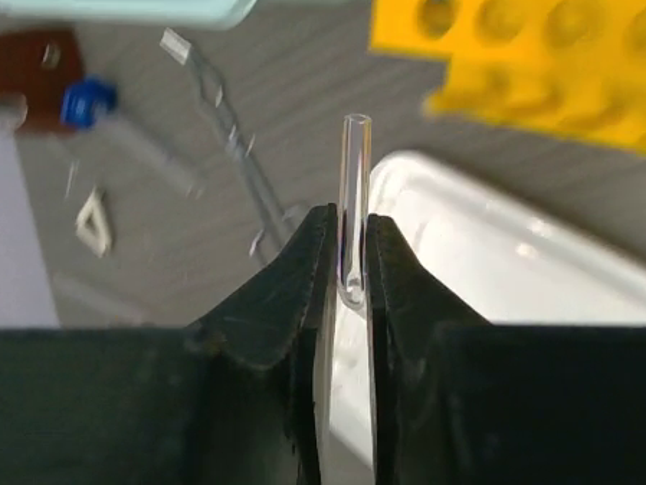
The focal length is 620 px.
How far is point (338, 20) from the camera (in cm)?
43.2
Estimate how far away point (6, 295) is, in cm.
79.2
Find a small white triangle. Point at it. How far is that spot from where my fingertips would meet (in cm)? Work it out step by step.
Where the fingertips would meet: at (350, 226), depth ≈ 14.9 cm
Small white triangle: at (94, 233), depth ≈ 66.9 cm
Forward = object depth - fingertip depth = 66.9 - 14.9 = 52.0 cm
Right of the fingertips ≈ -28.7 cm
Down from the fingertips ≈ 6.7 cm
Distance = √(forward² + right² + down²) = √(52.0² + (-28.7)² + 6.7²) = 59.8 cm
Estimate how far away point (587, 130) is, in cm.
31.9
